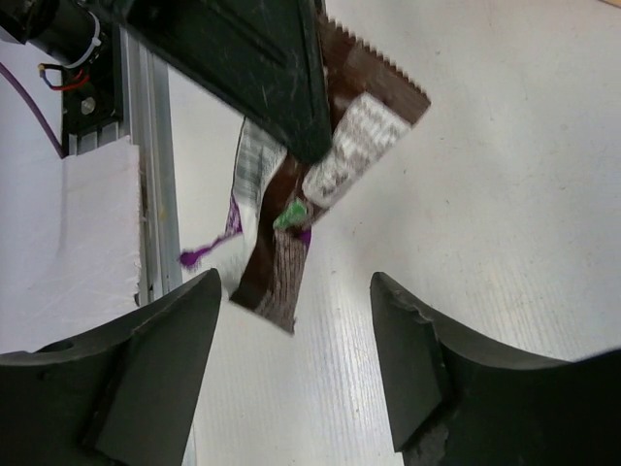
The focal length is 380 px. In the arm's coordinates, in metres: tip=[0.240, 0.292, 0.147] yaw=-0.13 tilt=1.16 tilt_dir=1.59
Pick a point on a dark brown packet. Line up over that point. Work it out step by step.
Dark brown packet: at (270, 282)
Where the gripper would land: (302, 284)
Error right in the picture ≈ -0.011 m
Error up in the picture ≈ 0.000 m
Picture right, in the arm's axes = (cos(yaw), sin(yaw)) = (cos(-0.13), sin(-0.13)) = (0.992, -0.130)
Picture up, in the arm's axes = (-sin(yaw), cos(yaw)) = (0.130, 0.992)
Move = error right * picture right + error up * picture up = -0.011 * (0.992, -0.130) + 0.000 * (0.130, 0.992) = (-0.011, 0.001) m
Target = tip + move = (0.240, 0.292) + (-0.011, 0.001) = (0.229, 0.293) m
Distance to move = sqrt((-0.011)^2 + 0.001^2) = 0.011 m
Lined up already (within 0.02 m)? 0.011 < 0.02, so yes
